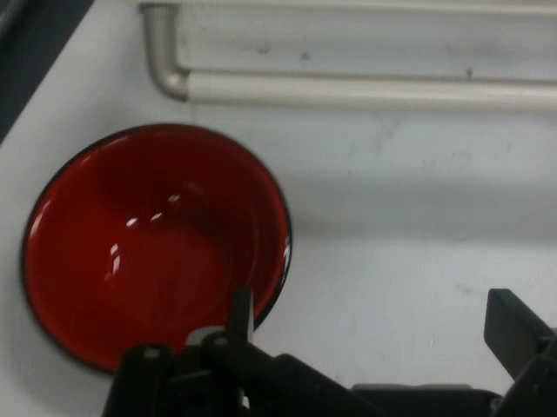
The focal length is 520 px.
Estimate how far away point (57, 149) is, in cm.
39.4
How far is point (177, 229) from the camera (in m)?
0.366
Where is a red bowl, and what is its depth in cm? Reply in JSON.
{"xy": [157, 248], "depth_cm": 36.1}
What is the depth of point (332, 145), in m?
0.399
